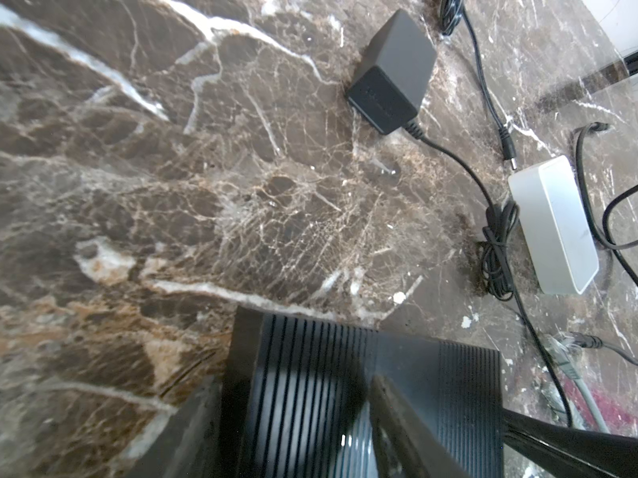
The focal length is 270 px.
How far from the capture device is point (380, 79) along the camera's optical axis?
138 millimetres

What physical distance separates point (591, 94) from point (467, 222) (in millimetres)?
405

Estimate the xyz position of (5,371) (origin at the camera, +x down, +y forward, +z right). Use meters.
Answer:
(0.035, 0.067, -0.088)

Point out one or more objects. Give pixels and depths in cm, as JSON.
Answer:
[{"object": "switch", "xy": [328, 373], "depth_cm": 9.0}, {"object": "white box", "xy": [553, 223], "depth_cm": 23.3}, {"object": "black power adapter", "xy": [391, 83], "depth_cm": 13.8}]

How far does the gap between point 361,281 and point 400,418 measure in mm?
72

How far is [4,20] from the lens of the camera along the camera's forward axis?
0.248 feet

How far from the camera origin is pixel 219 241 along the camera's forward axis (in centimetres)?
10.5

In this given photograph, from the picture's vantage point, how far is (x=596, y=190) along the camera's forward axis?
0.377 meters

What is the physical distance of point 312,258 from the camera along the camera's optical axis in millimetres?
128

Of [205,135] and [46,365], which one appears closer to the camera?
[46,365]

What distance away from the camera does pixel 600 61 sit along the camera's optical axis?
484 millimetres

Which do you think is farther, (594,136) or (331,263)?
(594,136)

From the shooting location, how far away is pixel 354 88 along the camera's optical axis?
5.78 inches

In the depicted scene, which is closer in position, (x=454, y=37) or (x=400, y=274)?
(x=400, y=274)

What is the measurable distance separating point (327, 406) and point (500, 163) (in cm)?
24.5

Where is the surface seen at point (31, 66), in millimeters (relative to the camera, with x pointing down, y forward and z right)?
(-52, 78, -94)

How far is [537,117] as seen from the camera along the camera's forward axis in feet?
1.004

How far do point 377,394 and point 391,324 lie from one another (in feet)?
0.214
